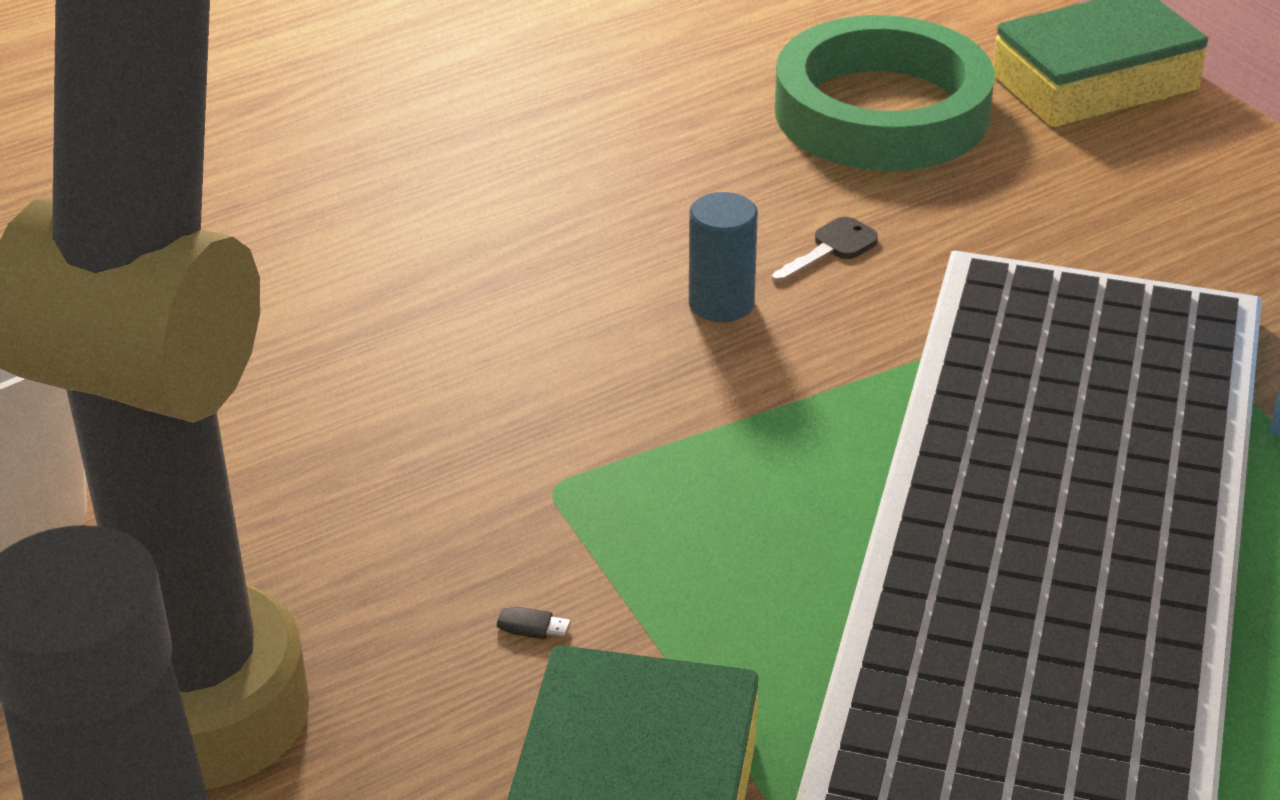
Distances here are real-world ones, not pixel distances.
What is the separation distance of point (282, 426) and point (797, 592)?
0.221 meters

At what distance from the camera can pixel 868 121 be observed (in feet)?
3.217

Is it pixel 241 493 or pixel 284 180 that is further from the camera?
pixel 284 180

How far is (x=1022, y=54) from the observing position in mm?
1024

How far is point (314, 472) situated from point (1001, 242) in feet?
1.062

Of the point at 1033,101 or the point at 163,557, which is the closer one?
the point at 163,557

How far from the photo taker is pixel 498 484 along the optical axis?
0.824 metres

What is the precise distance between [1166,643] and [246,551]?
33.3cm

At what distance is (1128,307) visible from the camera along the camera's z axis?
0.884 meters

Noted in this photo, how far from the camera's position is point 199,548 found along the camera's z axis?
2.167ft

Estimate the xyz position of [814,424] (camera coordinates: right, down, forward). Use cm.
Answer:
(6.9, 1.0, 85.1)

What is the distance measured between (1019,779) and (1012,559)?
10.3 cm

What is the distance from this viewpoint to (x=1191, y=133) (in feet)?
3.332

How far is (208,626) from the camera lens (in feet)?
2.232

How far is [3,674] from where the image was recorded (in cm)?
34.7

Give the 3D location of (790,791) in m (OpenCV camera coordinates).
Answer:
(0.049, 0.129, 0.705)

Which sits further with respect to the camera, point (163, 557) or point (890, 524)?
point (890, 524)
